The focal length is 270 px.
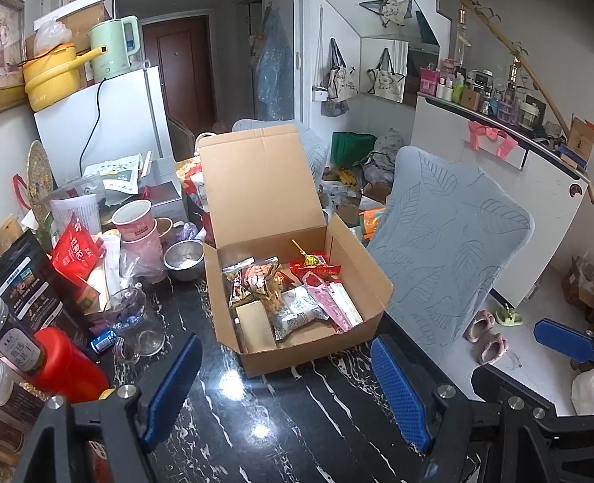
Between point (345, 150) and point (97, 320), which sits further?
point (345, 150)

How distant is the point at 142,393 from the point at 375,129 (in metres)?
2.46

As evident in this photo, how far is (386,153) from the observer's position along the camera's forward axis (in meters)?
1.98

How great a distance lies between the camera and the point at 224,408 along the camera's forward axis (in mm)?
349

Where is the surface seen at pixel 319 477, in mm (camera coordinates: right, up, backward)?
(37, -326, -268)

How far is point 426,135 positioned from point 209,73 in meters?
3.13

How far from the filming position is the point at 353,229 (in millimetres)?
1634

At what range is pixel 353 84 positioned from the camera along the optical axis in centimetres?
197.3

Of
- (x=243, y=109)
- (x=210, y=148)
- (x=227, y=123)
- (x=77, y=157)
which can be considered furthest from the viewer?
(x=227, y=123)

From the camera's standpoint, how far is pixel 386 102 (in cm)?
195.5

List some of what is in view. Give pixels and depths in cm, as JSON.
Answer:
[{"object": "white counter", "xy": [504, 178], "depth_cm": 112.0}, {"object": "white fridge", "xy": [110, 116], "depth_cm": 73.2}, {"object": "glossy black marble tabletop", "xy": [268, 441], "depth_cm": 31.1}]

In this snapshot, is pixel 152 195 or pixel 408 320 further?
pixel 408 320

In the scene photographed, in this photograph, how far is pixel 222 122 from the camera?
3.41 m

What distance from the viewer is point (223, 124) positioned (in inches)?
133.39

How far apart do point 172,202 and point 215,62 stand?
3.34 meters

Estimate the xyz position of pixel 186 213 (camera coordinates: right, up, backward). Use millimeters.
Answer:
(-283, 75, -652)

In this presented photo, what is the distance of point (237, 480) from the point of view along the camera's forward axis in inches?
10.19

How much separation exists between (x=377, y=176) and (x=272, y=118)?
965mm
